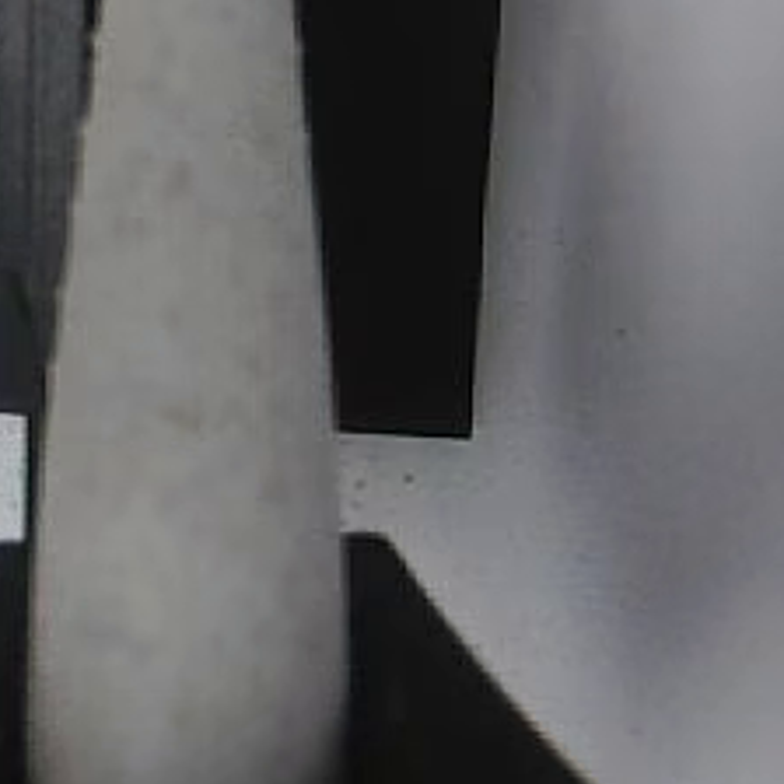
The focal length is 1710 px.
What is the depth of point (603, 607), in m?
0.273
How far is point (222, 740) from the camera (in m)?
0.088
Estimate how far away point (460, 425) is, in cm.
26.5
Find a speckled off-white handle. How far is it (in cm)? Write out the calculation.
Location: (187, 691)
Endpoints: (44, 490), (335, 499)
Apparent size = √((335 − 44)² + (499 − 490)²) = 291 px
Real size ≈ 1.6 cm
Depth = focal length × real size / apparent size = 1710 × 1.6 / 291 = 9.4 cm
